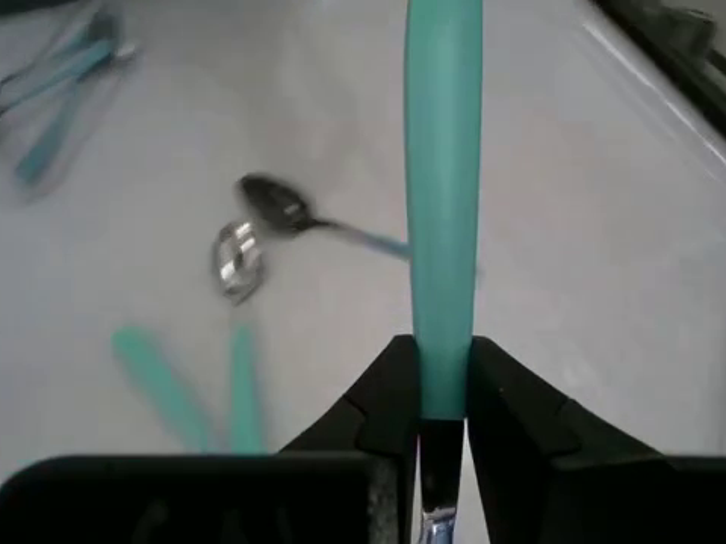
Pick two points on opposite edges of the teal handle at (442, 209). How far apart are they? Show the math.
Real size ~ 1.3 cm
Opposite edges: (407, 208), (476, 210)
Size in the image = sqrt((476 - 407)**2 + (210 - 208)**2) = 69 px
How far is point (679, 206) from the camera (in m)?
0.432
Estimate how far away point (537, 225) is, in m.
0.418
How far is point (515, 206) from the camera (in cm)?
42.7
